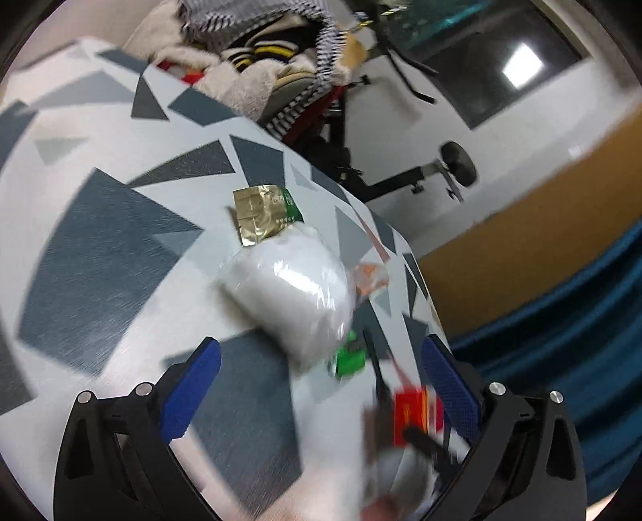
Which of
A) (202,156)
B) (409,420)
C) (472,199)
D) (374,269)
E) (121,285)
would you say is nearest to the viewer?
(121,285)

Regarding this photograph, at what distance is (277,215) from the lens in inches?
9.16

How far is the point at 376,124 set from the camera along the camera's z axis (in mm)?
1078

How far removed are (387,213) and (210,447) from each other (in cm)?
124.7

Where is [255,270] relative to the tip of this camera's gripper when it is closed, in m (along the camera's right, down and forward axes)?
(-0.040, -0.032, 0.023)

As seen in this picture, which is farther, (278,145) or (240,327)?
(278,145)

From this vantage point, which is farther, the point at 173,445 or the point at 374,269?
the point at 374,269

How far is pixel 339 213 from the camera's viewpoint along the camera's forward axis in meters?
0.41

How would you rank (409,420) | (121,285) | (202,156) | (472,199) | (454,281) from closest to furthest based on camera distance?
(121,285) → (409,420) → (202,156) → (454,281) → (472,199)

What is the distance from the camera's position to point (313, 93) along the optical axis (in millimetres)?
522

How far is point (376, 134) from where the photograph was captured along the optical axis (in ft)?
3.60

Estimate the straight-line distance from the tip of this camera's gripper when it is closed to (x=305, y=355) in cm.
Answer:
5.1

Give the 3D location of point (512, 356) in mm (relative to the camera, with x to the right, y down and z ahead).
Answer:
(570, 266, 526)

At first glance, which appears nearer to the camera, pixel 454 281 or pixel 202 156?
pixel 202 156

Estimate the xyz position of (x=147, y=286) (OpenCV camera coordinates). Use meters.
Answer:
(-0.114, 0.013, 0.135)

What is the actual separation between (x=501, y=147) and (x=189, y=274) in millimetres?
1339

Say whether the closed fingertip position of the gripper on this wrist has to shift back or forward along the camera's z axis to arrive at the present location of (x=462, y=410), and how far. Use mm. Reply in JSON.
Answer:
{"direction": "back", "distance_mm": 64}

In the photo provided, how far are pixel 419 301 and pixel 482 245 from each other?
0.29 meters

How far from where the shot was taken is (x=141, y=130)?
0.18 meters

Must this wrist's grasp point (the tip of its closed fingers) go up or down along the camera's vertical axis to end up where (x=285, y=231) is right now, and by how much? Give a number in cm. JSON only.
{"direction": "up", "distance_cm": 6.2}

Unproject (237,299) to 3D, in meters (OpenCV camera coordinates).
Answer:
(-0.059, 0.023, 0.169)

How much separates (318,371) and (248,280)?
0.364 feet

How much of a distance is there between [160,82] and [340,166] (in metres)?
0.68

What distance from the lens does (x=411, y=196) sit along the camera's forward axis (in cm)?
114.0

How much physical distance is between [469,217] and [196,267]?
4.081ft

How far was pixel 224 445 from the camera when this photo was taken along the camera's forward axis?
11.8 cm

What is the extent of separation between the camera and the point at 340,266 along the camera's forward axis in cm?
19.2
